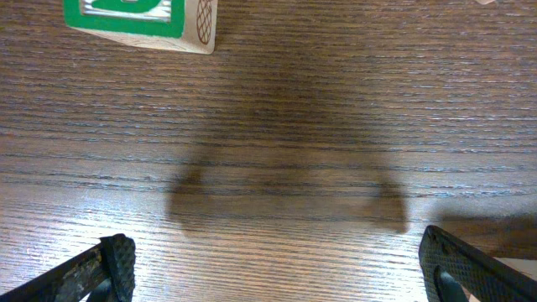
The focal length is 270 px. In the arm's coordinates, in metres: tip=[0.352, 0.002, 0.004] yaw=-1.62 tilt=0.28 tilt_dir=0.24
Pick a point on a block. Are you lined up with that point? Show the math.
Block: at (161, 24)
Spot straight below the gripper: (268, 230)
Error right in the image: about -0.024 m
Error up in the image: about 0.069 m
Image right, in the arm's axes = (cos(yaw), sin(yaw)) = (cos(-1.62), sin(-1.62)) = (-0.049, -0.999)
Image up, in the arm's axes = (-sin(yaw), cos(yaw)) = (0.999, -0.049)
Move = error right * image right + error up * image up = -0.024 * (-0.049, -0.999) + 0.069 * (0.999, -0.049) = (0.070, 0.021) m
Target = tip + move = (0.352, 0.002) + (0.070, 0.021) = (0.422, 0.023) m
Distance to move = sqrt(0.070^2 + 0.021^2) = 0.073 m
Lined up (within 0.02 m)? 0.073 >= 0.02, so no
